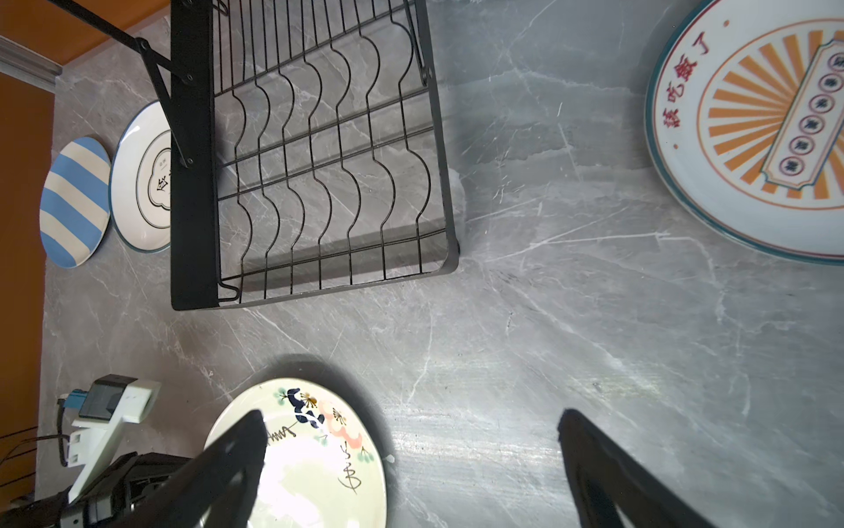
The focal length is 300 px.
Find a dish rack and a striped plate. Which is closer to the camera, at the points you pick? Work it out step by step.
Dish rack: at (312, 193), depth ≈ 34.0 cm
Striped plate: at (74, 196), depth ≈ 50.1 cm
Comparison: 34.0 < 50.1
Closer: dish rack
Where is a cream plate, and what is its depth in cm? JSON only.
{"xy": [321, 486], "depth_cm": 31.2}
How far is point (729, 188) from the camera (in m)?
0.217
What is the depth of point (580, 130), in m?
0.256
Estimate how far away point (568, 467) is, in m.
0.093
